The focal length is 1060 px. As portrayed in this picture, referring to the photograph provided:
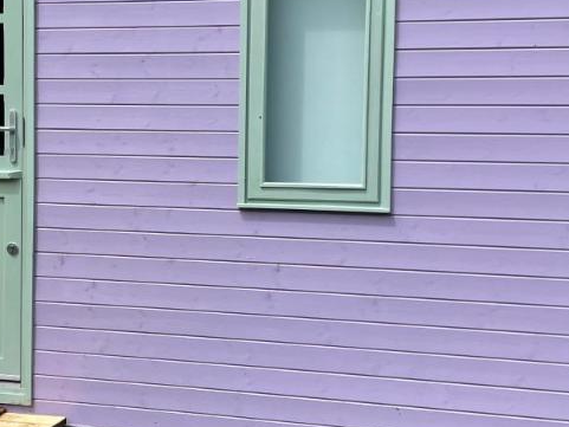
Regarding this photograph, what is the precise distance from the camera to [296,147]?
420 cm

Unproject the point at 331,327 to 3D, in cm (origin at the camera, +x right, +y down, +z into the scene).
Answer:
(18, 44, 413)

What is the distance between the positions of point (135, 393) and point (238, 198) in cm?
91

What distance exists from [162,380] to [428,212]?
125 centimetres

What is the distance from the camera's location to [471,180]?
4005 mm

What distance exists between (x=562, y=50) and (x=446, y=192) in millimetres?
643

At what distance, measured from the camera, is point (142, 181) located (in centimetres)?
423

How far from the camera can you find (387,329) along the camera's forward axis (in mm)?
4095

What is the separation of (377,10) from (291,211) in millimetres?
819

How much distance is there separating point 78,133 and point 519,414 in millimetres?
2014

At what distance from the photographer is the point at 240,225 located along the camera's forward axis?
4.17 m

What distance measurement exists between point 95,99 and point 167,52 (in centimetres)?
36

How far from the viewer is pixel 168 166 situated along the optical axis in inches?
166

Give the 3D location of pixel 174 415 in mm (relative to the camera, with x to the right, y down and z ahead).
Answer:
(-444, 815, 4256)

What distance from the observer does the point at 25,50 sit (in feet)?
14.0

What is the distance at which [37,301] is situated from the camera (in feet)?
14.2

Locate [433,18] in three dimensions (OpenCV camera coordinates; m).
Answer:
(0.54, -0.72, 4.00)

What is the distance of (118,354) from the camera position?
14.0 feet
